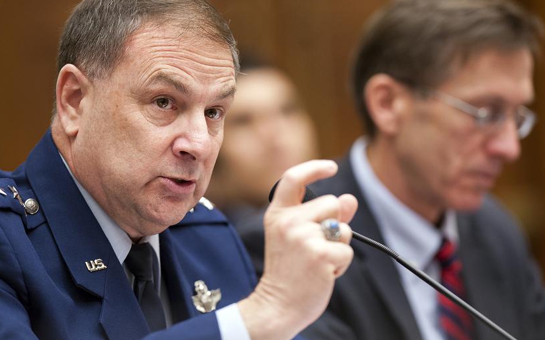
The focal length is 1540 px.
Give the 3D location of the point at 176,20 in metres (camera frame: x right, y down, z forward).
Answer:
(-0.16, -0.25, 2.61)

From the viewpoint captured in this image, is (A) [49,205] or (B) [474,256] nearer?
(A) [49,205]

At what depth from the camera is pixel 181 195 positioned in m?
2.62

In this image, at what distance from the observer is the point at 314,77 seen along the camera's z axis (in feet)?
26.4

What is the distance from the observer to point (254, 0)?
7.72m

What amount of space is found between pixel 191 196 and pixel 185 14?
0.32 m

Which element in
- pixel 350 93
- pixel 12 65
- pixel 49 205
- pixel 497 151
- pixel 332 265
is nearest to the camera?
pixel 332 265

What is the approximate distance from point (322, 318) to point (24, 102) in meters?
3.28

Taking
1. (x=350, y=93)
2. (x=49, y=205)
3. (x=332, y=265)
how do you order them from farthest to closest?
(x=350, y=93) → (x=49, y=205) → (x=332, y=265)

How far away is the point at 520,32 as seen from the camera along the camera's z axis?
16.1ft

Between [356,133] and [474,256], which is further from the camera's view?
[356,133]

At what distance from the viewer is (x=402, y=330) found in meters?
4.30

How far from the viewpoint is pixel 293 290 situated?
2291mm

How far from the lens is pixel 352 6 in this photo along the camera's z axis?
8.14 m

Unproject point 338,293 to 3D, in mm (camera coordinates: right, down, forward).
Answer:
(186, 350, 4372)

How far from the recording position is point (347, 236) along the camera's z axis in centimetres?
234

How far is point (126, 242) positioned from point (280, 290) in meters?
0.55

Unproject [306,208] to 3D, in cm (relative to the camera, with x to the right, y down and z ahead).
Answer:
(5, 6, 232)

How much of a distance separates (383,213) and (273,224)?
102 inches

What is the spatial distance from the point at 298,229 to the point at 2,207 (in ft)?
1.85

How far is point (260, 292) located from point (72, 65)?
0.57m

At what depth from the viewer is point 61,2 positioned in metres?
7.10

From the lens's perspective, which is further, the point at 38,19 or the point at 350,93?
the point at 38,19
